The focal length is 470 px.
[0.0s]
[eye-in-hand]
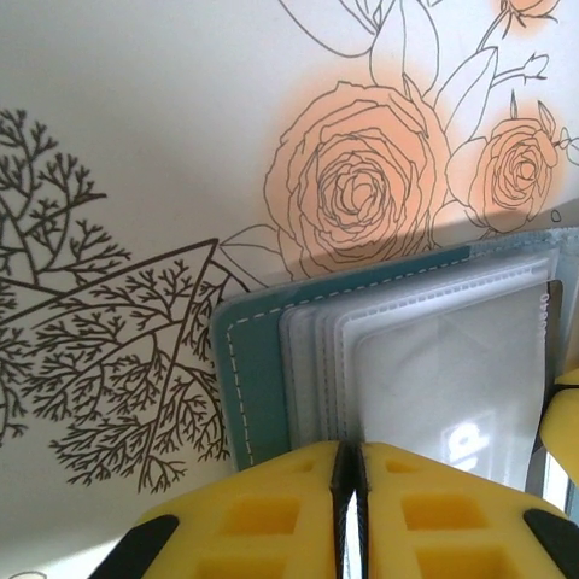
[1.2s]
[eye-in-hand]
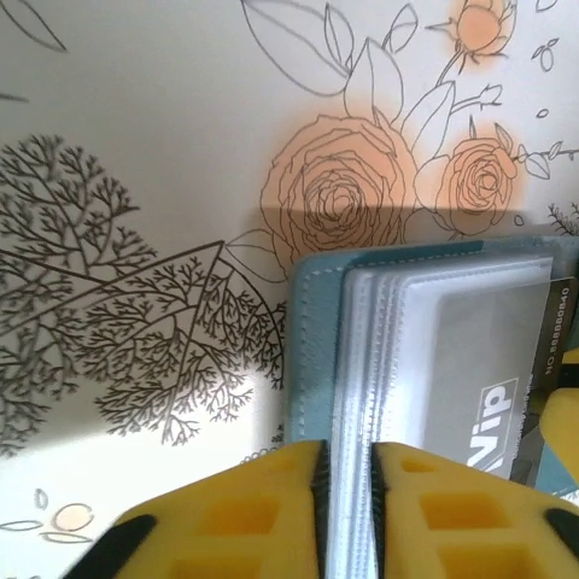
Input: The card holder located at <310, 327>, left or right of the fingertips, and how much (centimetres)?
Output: left: 0.9
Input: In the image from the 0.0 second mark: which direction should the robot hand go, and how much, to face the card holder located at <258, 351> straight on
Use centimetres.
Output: left: 1.7, up: 2.6
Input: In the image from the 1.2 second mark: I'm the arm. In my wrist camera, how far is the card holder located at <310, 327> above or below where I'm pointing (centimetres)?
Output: up: 2.0
